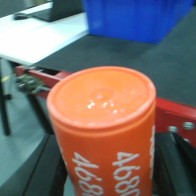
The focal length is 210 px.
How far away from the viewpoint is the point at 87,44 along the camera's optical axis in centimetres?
83.8

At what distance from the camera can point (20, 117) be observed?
2044 millimetres

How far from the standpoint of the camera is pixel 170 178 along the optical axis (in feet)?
0.276

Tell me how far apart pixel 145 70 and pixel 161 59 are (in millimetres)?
87

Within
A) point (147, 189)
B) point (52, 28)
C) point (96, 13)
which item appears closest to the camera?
point (147, 189)

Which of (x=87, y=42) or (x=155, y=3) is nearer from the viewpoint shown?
(x=155, y=3)

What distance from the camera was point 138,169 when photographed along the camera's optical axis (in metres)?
0.090

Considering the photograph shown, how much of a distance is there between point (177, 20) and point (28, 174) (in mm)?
979

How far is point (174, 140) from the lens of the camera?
10.1 centimetres

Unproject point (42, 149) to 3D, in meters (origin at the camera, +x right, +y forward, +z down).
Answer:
(-0.026, 0.100, 0.024)

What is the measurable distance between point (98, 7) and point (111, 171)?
823 mm

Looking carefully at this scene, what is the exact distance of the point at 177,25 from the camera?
2.938ft

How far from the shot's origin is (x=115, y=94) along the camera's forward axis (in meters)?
0.091

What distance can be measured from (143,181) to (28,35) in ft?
3.371

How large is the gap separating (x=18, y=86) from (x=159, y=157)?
0.698 metres

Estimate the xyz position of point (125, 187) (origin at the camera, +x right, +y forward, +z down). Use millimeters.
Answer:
(12, 92, 39)

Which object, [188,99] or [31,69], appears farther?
[31,69]

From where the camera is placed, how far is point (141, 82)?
0.095m

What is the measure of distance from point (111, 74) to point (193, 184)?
58 millimetres

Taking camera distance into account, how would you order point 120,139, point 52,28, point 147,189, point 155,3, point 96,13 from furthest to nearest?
point 52,28 > point 96,13 > point 155,3 > point 147,189 > point 120,139

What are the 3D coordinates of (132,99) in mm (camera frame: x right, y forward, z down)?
(14, 86, 1)

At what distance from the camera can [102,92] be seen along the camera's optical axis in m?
0.093

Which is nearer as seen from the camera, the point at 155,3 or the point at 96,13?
the point at 155,3
